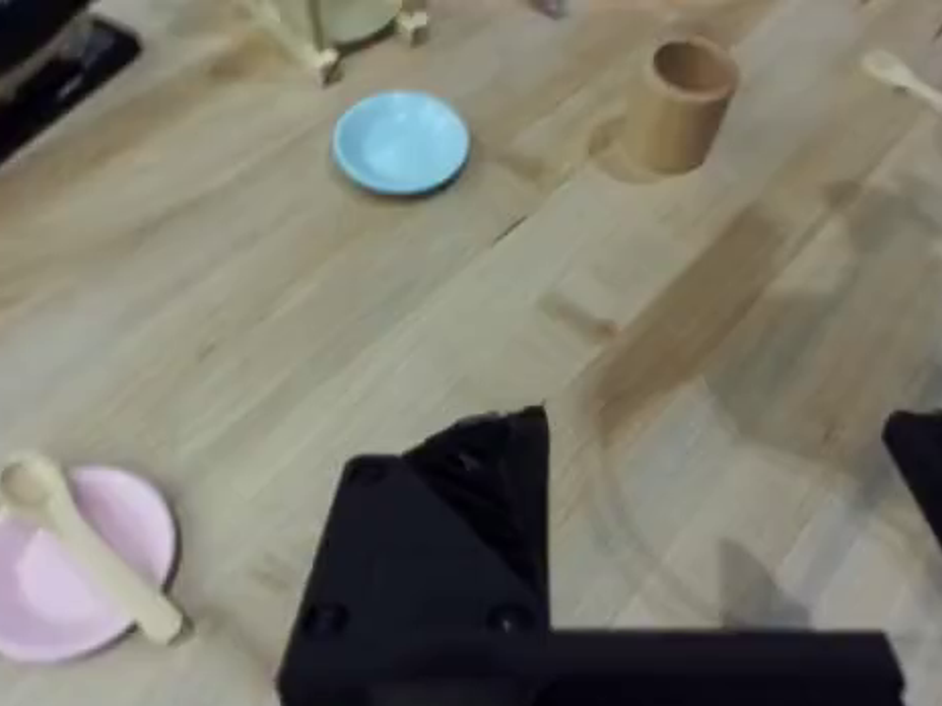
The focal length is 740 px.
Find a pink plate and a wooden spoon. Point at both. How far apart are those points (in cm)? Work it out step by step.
Pink plate: pixel (55, 585), depth ~ 30.9 cm
Wooden spoon: pixel (88, 546), depth ~ 31.0 cm
Offset across the image ~ 2.1 cm
Depth offset = 31.0 - 30.9 = 0.1 cm
Distance = sqrt(offset across the image**2 + depth offset**2) = sqrt(2.1**2 + 0.1**2) = 2.1 cm
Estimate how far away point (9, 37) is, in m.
0.397
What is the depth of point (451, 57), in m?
0.495
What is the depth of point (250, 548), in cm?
33.0
